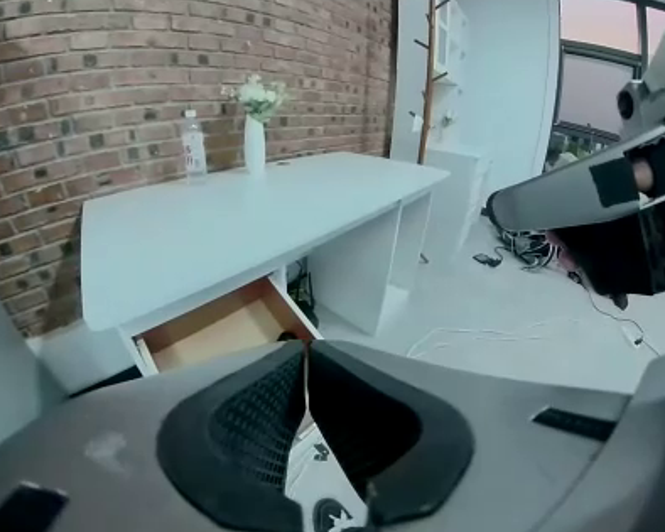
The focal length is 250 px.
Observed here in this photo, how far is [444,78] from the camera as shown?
144.3 cm

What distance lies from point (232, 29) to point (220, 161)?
48.5 centimetres

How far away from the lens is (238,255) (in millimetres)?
375

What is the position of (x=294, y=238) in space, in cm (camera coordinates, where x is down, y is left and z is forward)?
(-4.6, 6.5, 43.1)

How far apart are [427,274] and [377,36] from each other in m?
1.512

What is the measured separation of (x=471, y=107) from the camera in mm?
2058

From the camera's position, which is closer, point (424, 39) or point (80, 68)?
point (80, 68)

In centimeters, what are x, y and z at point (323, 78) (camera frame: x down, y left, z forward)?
(-88.3, 2.4, 100.4)

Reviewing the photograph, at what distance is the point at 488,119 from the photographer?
2.051m

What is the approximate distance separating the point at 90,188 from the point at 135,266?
0.482m

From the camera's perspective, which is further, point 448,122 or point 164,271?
point 448,122

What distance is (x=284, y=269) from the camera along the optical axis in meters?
0.523

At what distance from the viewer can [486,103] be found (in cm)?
198.2

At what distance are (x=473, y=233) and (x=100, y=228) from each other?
2460 millimetres

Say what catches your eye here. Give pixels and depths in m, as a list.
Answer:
- drawer (218, 328): 0.519 m

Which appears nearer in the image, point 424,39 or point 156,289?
point 156,289

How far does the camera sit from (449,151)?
1.387 m

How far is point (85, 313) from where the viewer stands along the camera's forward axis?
22.7 cm
